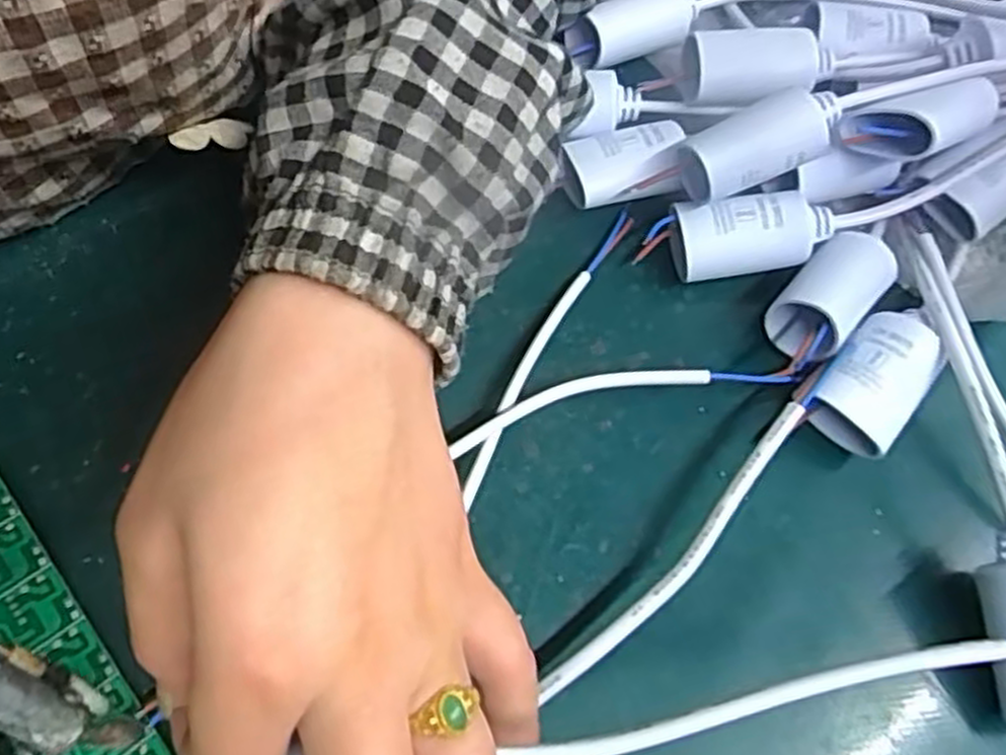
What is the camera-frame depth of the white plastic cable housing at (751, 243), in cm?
28.5
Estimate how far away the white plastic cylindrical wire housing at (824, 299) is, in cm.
27.6
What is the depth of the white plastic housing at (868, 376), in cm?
26.6
